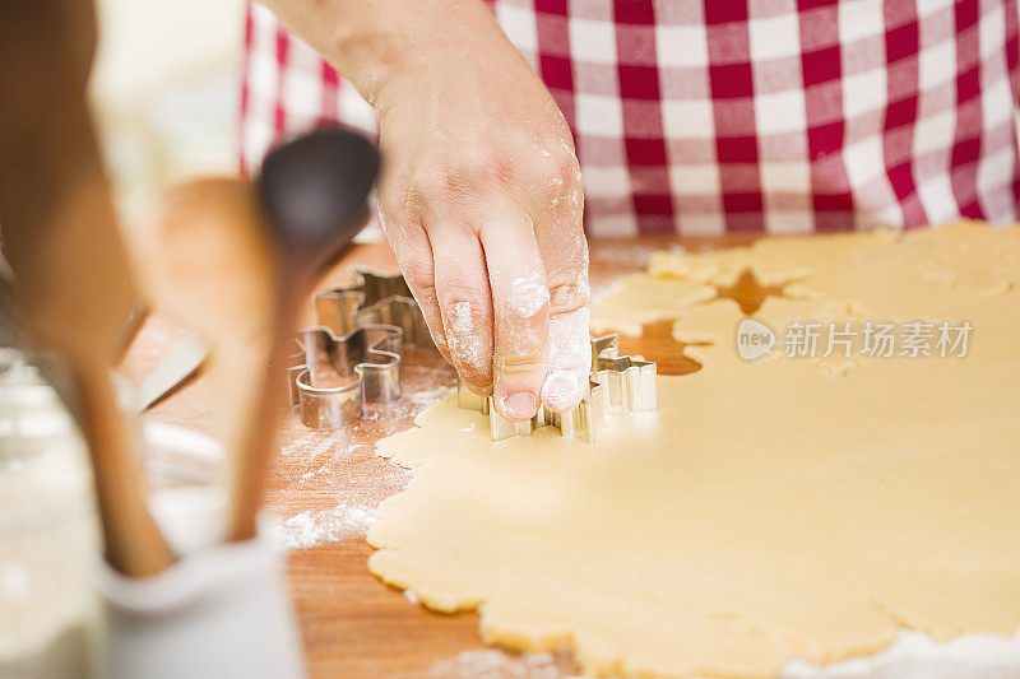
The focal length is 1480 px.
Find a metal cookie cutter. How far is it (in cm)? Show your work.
Position in the image: (592, 410)
Edges: (459, 405), (653, 377)
Size in pixels = √((653 − 459)² + (405 − 377)²) = 196 px
Physical size ≈ 7.2 cm
Distance = focal length × physical size ÷ size in pixels = 1480 × 7.2 ÷ 196 = 54.4 cm
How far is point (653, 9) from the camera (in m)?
0.75
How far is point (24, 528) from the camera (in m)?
0.35
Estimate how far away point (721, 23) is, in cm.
74.8
